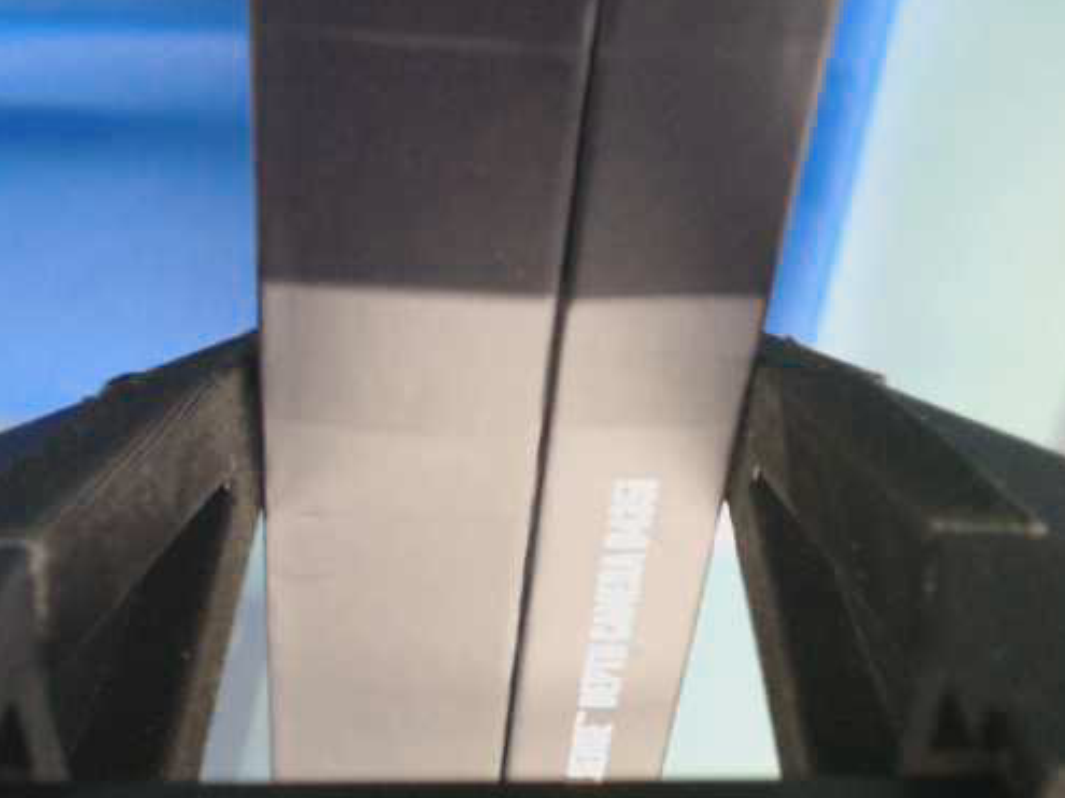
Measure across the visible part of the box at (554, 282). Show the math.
Real size ≈ 4.7 cm
Opposite edges: (259, 282), (771, 282)
Size in pixels = 771 - 259 = 512 px
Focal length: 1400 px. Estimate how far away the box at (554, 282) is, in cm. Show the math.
Distance from the camera = focal length × real size / size in pixels = 1400 × 4.7 / 512 = 12.9 cm
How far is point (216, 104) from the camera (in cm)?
23.5
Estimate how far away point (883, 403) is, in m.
0.123
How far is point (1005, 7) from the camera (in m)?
0.219
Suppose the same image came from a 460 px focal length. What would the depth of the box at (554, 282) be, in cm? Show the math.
Distance from the camera = focal length × real size / size in pixels = 460 × 4.7 / 512 = 4.2 cm
